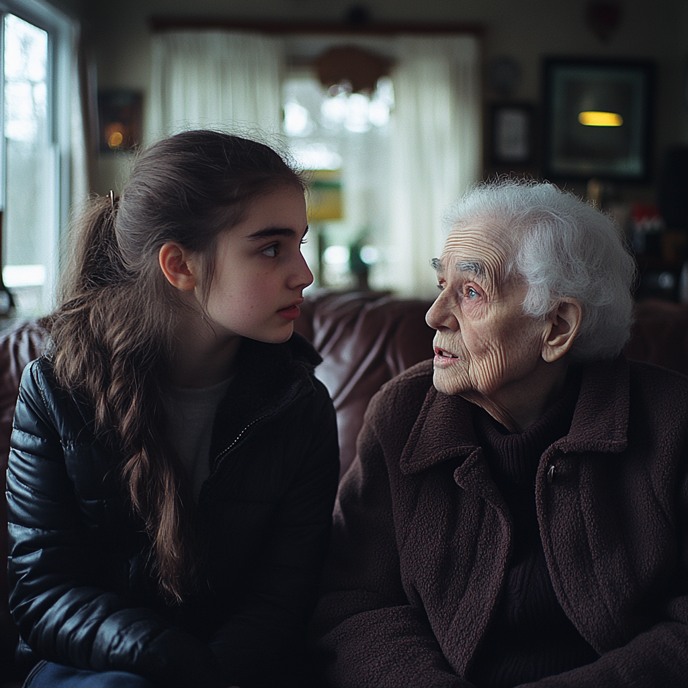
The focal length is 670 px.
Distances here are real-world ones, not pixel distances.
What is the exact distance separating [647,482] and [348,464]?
2.01ft

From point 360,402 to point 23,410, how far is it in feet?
2.32

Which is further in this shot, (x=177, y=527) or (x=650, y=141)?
(x=650, y=141)

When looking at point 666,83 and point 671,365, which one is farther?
point 666,83

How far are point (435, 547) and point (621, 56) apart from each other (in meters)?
5.43

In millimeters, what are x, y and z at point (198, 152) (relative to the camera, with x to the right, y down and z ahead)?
(-236, -312, 1093)

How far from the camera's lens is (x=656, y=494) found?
108cm

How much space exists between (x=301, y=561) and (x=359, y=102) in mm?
4666

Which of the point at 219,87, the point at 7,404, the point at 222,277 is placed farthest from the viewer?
the point at 219,87

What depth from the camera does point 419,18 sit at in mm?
5230

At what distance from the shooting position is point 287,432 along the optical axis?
1191mm

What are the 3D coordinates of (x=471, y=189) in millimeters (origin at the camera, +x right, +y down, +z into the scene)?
(248, -301, 1308)

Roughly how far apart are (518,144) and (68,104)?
338cm

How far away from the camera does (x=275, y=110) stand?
16.7 feet

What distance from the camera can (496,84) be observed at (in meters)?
5.32

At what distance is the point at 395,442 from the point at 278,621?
0.36m

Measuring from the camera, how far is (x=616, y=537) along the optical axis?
3.54ft

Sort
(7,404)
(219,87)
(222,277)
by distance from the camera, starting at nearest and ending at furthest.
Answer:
(222,277) < (7,404) < (219,87)

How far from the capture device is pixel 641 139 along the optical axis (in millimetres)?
5449

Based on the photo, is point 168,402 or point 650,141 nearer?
point 168,402

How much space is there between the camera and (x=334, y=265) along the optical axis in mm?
5352

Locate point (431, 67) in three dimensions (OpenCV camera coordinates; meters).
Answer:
(0.67, -2.13, 5.18)

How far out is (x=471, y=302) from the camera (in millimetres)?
1158
